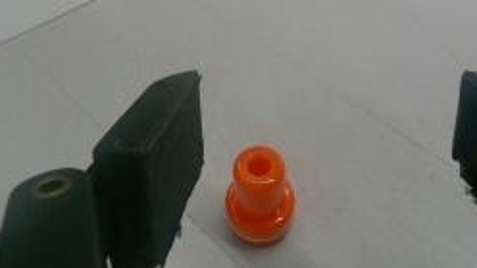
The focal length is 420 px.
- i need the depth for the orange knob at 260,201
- Its depth is about 140 mm.
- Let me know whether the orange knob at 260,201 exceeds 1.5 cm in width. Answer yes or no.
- Yes
